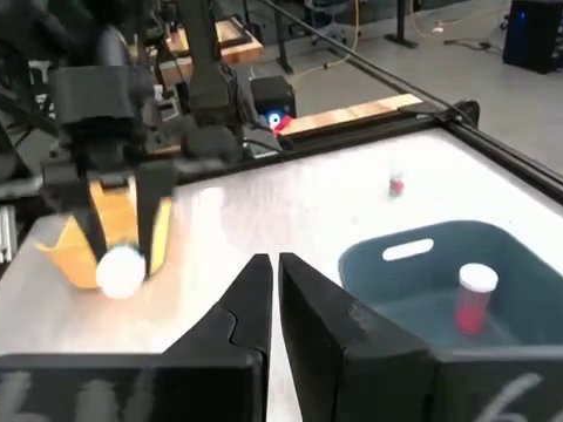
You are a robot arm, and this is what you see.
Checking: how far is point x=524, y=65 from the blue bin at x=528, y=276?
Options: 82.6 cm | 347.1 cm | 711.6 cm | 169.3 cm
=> 347.1 cm
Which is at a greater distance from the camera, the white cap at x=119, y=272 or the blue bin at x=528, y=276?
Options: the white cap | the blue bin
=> the blue bin
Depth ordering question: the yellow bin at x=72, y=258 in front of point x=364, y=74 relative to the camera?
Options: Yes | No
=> Yes
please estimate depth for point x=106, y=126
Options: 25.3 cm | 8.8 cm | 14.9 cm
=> 25.3 cm
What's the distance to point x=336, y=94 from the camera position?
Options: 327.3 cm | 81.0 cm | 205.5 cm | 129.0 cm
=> 327.3 cm
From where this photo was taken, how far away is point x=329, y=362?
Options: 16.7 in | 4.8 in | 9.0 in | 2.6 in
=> 2.6 in
